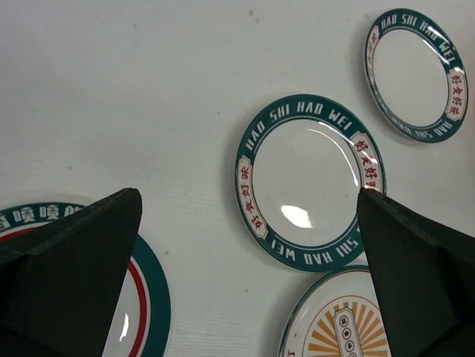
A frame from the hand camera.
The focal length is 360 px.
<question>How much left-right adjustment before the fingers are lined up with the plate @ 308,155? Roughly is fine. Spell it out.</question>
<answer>right by six centimetres</answer>
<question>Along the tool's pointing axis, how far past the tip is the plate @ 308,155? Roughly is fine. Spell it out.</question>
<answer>nineteen centimetres</answer>
